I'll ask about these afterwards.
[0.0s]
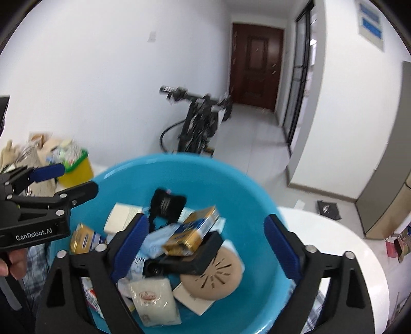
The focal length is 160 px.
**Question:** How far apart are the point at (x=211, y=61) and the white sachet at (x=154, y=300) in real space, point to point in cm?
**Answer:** 260.3

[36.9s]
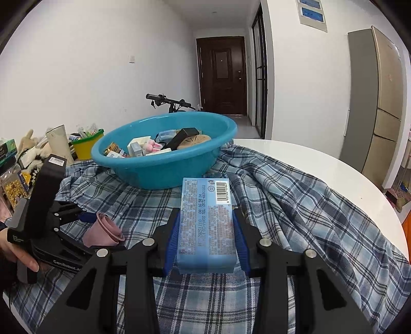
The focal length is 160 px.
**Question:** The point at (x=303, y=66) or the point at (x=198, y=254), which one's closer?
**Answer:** point at (x=198, y=254)

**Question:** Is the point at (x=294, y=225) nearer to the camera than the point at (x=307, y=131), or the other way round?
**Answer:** point at (x=294, y=225)

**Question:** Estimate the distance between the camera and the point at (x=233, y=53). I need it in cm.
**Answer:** 304.5

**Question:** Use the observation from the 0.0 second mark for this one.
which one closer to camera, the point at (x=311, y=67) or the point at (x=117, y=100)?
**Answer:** point at (x=117, y=100)

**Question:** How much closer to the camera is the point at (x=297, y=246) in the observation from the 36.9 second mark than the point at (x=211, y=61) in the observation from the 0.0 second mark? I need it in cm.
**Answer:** 182.4

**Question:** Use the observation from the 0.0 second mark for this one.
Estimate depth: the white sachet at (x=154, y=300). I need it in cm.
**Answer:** 14.4

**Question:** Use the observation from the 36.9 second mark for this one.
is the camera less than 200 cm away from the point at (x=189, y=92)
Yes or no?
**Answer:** no

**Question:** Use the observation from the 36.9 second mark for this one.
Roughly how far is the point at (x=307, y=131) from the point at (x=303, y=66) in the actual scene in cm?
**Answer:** 67.4

